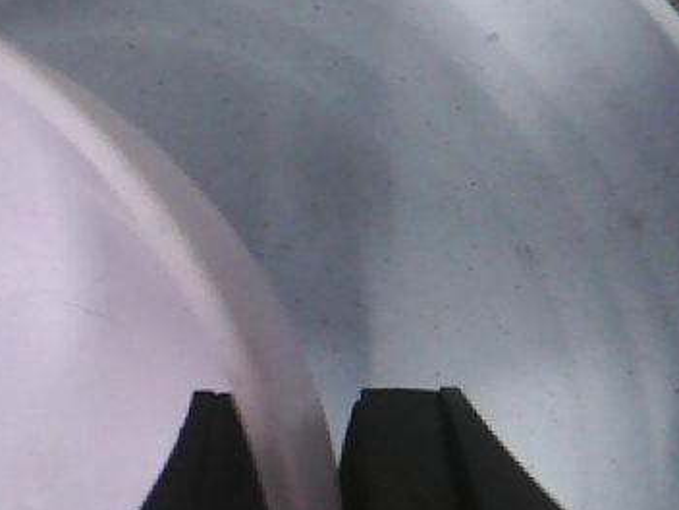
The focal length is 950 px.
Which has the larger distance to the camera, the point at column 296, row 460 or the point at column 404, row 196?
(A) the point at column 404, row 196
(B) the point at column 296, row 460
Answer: A
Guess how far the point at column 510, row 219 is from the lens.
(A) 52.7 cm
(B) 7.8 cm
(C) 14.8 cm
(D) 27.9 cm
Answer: C
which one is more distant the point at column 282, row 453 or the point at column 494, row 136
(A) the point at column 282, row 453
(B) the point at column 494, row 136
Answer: B
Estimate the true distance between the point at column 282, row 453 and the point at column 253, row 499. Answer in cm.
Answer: 0.8 cm
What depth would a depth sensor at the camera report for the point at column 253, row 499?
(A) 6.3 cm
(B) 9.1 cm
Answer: B
